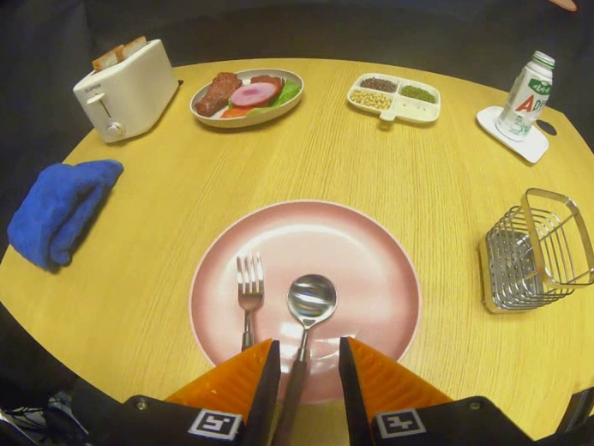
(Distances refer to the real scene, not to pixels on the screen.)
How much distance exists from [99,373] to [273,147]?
1.270ft

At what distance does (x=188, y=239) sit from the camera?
290 mm

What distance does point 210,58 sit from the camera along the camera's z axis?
2.022ft

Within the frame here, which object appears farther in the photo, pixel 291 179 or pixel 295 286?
pixel 291 179

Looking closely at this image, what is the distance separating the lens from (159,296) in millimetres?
252

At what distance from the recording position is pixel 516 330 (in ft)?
0.627

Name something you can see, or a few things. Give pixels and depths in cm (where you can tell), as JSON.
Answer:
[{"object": "divided snack tray", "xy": [394, 98], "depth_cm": 41.1}, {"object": "metal spoon", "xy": [310, 298], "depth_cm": 22.6}, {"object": "folded blue cloth", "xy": [61, 207]}, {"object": "wire cutlery holder", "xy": [537, 250]}, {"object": "white toaster", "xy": [126, 90], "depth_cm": 33.2}, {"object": "coaster", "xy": [532, 148], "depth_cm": 33.1}]

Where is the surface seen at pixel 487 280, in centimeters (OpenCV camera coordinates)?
(18.2, 6.2, 22.0)

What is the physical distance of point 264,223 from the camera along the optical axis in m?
0.273

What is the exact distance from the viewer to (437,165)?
0.325 m

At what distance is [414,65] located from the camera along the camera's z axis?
0.525 metres

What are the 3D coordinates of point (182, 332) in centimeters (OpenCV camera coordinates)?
(-10.8, 11.4, 22.6)

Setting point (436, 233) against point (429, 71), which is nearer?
point (436, 233)

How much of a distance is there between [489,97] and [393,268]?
0.544 meters

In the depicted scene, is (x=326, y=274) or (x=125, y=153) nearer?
(x=326, y=274)

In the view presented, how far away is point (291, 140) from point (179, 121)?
22.1cm

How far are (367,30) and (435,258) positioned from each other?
587mm

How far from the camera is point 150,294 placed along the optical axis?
0.833 ft
